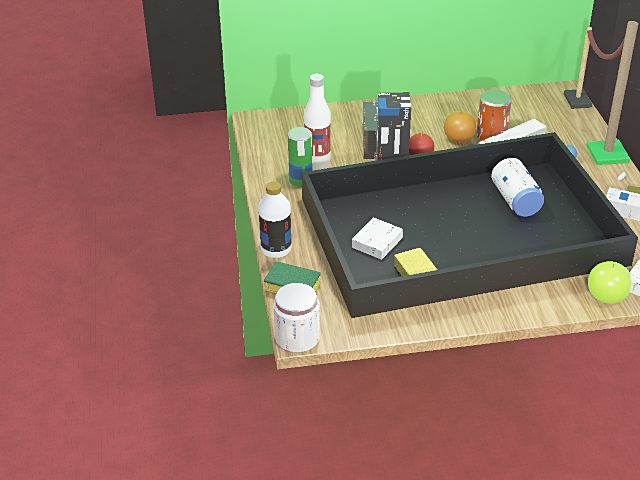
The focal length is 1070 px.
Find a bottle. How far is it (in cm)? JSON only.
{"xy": [275, 222], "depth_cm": 216.9}
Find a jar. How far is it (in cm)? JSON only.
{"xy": [517, 187], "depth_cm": 229.1}
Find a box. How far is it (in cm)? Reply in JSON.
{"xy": [393, 125], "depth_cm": 235.0}
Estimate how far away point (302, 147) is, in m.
2.345
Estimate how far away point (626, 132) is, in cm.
351.5
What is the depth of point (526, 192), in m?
2.275
